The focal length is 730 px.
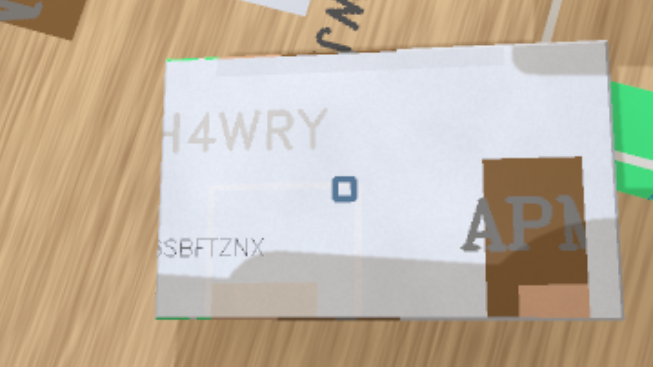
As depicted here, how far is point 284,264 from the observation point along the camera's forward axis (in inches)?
6.90

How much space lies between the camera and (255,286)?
176 mm

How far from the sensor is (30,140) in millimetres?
236

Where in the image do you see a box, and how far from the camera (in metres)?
(391, 186), 0.172 metres

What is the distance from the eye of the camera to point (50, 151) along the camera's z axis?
0.768 feet

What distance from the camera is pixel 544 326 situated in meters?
0.20

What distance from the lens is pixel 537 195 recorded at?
165mm

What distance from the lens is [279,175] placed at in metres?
0.18
